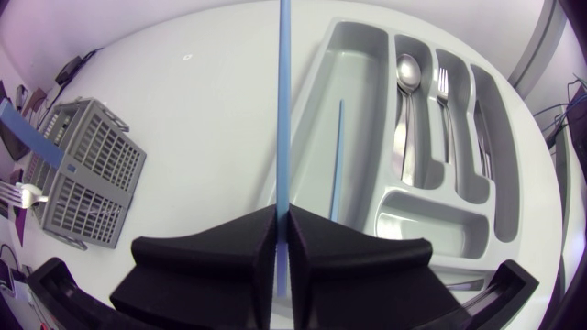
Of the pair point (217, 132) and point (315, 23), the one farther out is point (315, 23).
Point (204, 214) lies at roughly 8 inches from the camera.
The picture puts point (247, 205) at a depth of 8 inches.
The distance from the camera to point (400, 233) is 6 inches.
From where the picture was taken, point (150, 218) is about 8 inches away.
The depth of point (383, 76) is 9 inches.
